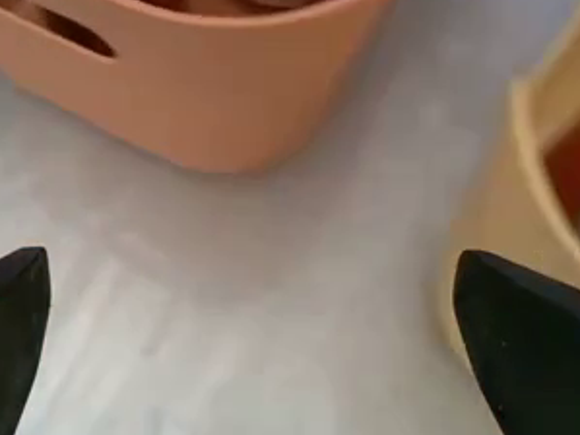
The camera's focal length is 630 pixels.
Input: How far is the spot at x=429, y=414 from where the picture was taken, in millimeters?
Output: 233
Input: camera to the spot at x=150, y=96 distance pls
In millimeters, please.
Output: 189
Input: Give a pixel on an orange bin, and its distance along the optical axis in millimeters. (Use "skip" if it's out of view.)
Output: x=189, y=32, 141 millimetres
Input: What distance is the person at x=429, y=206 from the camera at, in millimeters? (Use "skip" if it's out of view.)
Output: skip
